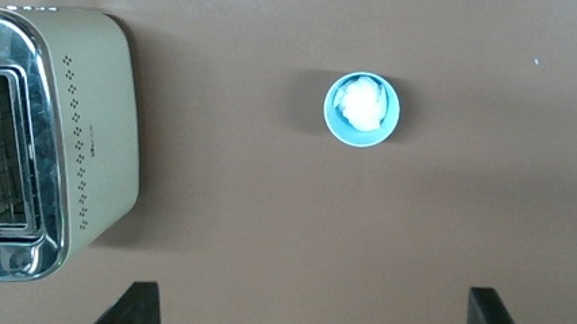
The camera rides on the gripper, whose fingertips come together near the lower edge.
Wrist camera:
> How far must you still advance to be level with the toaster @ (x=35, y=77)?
roughly 28.7 cm
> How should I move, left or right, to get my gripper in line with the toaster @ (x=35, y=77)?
left
